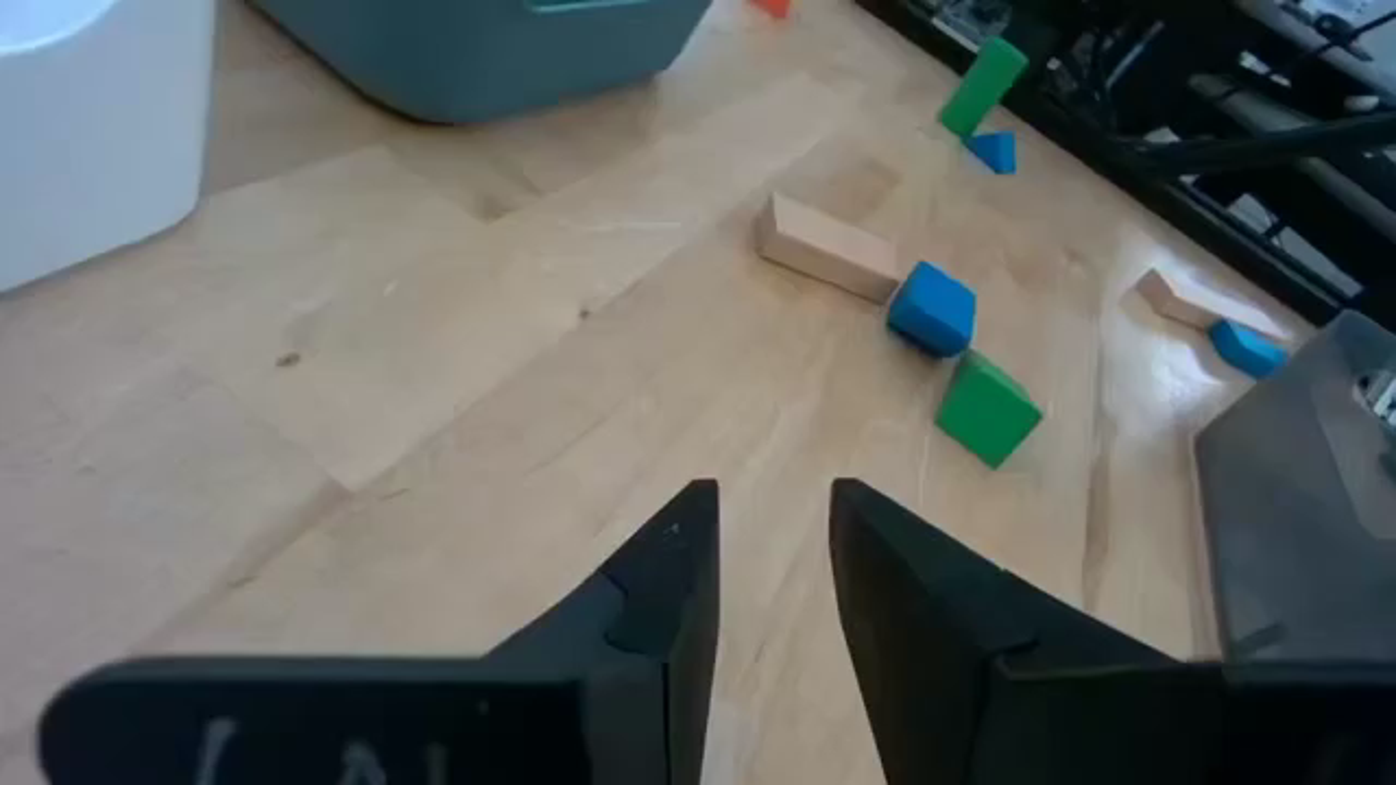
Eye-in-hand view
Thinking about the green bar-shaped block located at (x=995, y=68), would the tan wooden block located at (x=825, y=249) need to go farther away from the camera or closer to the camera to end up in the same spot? farther
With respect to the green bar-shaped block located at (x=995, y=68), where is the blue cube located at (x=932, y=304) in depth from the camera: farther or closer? closer
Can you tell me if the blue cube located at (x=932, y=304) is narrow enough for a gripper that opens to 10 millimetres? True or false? False.
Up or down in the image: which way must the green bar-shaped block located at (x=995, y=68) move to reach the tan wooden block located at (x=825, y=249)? down
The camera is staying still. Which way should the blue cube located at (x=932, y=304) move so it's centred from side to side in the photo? left
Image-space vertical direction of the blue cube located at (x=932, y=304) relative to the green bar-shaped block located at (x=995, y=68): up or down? down
